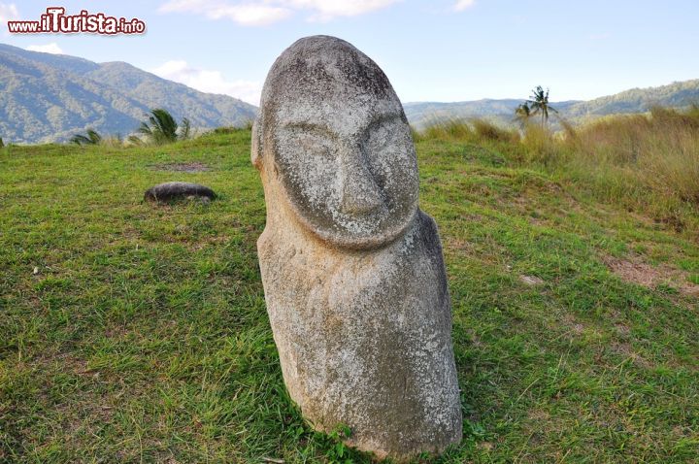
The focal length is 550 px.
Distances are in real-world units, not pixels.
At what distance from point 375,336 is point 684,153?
26.5ft

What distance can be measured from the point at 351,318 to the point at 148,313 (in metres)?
1.63

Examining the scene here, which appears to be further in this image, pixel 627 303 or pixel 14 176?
pixel 14 176

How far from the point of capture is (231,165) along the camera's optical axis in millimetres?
8414

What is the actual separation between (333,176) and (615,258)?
4440 mm

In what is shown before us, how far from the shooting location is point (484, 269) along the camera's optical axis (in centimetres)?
455

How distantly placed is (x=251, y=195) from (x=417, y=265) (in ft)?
12.3

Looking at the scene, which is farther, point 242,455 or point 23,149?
point 23,149

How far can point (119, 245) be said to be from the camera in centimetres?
406

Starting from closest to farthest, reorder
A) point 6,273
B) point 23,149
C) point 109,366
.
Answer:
point 109,366, point 6,273, point 23,149

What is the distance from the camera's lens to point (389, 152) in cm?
238

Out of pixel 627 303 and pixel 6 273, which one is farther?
pixel 627 303

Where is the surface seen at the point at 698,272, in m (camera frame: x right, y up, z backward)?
(3.55, -0.41, -5.55)

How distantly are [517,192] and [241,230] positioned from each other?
14.7 ft

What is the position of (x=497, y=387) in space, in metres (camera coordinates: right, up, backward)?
(0.82, -0.86, -3.03)

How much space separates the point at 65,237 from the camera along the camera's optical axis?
164 inches

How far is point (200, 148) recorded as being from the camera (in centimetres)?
1045

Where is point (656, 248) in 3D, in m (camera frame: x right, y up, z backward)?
(3.45, -0.19, -6.13)

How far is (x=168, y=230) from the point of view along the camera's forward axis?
445cm

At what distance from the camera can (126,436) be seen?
2432 mm

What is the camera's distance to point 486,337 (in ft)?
11.7

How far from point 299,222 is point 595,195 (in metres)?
7.34

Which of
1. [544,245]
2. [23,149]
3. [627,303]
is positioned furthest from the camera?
[23,149]
